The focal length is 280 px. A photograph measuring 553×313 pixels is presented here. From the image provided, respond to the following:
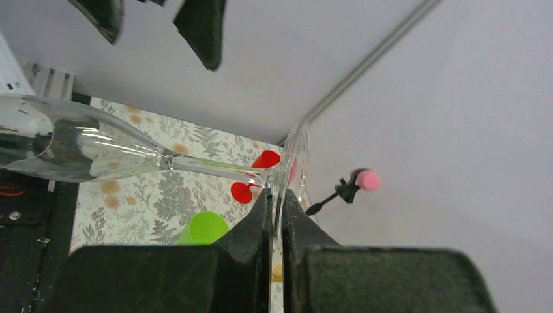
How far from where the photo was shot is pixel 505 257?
58.7cm

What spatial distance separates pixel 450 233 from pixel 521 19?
519 millimetres

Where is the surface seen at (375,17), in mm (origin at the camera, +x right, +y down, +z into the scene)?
(276, -405, 799)

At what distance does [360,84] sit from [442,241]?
53.4 centimetres

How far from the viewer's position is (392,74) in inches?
33.84

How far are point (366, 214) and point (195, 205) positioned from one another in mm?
498

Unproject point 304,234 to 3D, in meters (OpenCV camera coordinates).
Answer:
(0.007, 0.022, 0.084)

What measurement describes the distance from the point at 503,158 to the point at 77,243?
892mm

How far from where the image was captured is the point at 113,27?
0.166 meters

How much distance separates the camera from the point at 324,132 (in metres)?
1.034

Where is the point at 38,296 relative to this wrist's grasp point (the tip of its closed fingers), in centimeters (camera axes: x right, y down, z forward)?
(-38.1, 19.9, 29.4)

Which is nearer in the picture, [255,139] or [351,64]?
[351,64]

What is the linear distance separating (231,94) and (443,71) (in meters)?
0.610

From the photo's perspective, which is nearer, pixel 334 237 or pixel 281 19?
pixel 281 19

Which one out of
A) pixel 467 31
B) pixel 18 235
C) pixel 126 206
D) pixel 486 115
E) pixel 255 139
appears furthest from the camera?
pixel 255 139

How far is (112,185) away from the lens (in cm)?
61.7

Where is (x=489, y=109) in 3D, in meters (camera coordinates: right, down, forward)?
(0.493, -0.117, 0.654)

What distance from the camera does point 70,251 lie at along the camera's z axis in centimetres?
50.2

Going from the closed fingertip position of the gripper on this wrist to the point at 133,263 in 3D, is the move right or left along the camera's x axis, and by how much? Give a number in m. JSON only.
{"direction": "left", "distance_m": 0.016}

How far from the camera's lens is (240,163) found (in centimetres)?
91.9

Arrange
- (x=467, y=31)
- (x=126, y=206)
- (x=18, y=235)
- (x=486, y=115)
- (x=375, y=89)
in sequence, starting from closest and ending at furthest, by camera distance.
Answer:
(x=18, y=235), (x=126, y=206), (x=486, y=115), (x=467, y=31), (x=375, y=89)

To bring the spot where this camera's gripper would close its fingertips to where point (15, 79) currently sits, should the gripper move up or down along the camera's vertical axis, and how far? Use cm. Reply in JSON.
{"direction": "up", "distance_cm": 13.7}

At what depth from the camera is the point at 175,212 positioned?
26.54 inches

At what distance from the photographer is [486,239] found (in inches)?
24.29

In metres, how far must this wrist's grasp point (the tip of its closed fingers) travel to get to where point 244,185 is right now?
0.727

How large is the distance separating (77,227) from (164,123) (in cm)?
37.1

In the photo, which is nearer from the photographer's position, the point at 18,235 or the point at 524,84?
the point at 18,235
